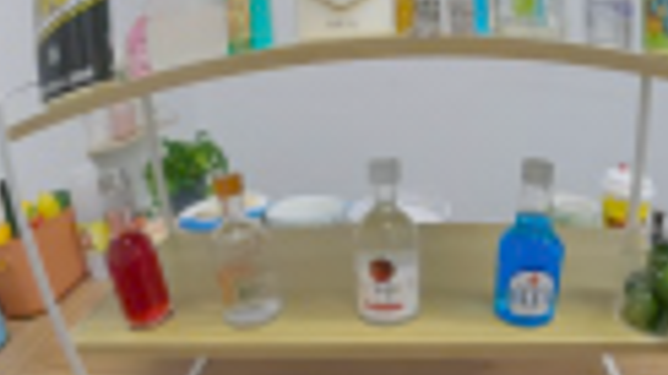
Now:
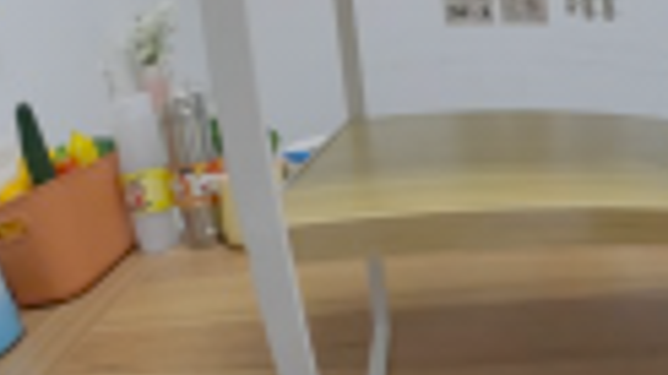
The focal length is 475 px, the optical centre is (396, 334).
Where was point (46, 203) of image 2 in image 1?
[22, 247]
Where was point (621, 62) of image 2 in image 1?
[568, 84]
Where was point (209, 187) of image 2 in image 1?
hidden
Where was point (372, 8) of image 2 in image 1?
hidden
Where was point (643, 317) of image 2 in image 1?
[379, 356]
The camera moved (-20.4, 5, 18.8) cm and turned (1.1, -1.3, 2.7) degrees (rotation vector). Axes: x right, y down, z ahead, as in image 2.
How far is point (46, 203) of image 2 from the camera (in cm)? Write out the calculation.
Match in image 1: (22, 247)
Lens distortion: too large to triangulate
Depth by eye ≈ 41.0 cm
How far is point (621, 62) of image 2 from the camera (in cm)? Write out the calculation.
Match in image 1: (568, 84)
Lens distortion: too large to triangulate
Depth by eye ≈ 156.1 cm
